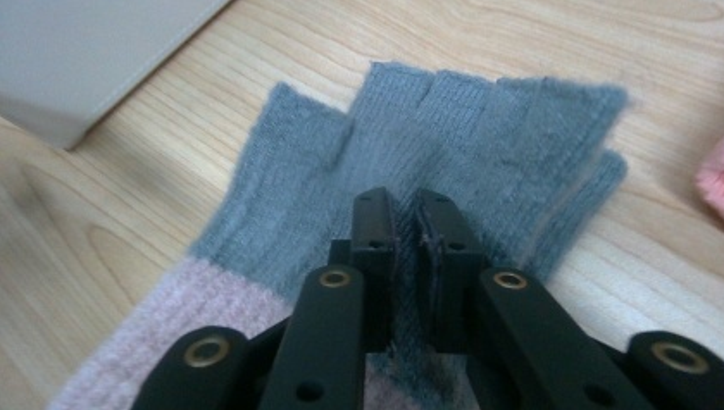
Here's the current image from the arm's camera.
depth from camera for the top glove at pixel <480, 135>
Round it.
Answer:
approx. 5 in
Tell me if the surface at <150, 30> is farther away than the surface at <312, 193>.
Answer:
yep
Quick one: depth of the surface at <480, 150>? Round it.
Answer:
approx. 5 in
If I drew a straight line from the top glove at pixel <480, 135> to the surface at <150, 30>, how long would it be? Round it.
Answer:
approx. 6 in
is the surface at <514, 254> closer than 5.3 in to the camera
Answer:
yep
